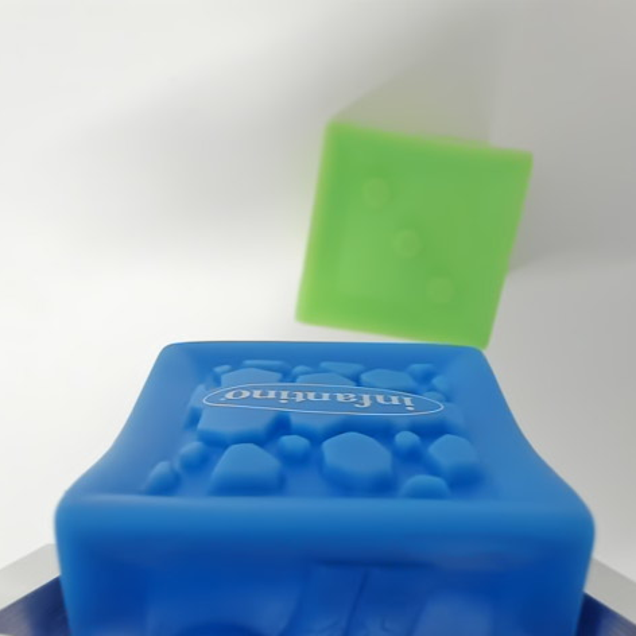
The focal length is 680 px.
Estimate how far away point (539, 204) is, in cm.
23.0
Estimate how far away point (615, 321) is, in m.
0.242
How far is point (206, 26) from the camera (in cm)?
21.6
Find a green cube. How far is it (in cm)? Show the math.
Pixel: (415, 243)
Edges: (311, 214), (511, 248)
Size in pixels = √((511 − 311)² + (248 − 214)²) = 203 px
Real size ≈ 5.5 cm
Distance = focal length × real size ÷ size in pixels = 680 × 5.5 ÷ 203 = 18.4 cm
